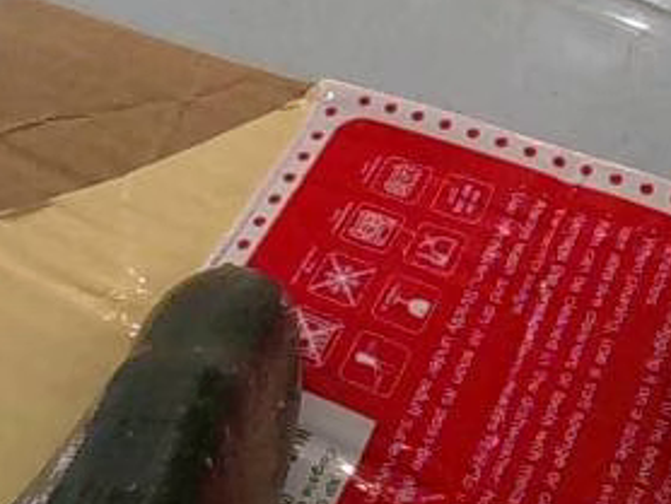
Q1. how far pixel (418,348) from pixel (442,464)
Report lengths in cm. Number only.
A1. 1.4

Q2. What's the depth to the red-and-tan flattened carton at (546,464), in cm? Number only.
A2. 10.3

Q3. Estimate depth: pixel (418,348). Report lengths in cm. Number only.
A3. 11.1

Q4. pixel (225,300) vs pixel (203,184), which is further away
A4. pixel (203,184)

